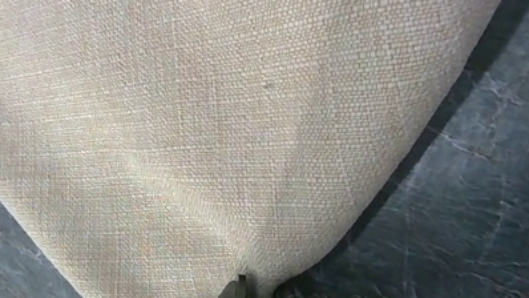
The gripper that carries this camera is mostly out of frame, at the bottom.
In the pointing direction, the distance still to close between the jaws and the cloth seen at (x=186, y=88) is 3.9cm.
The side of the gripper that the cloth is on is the left.
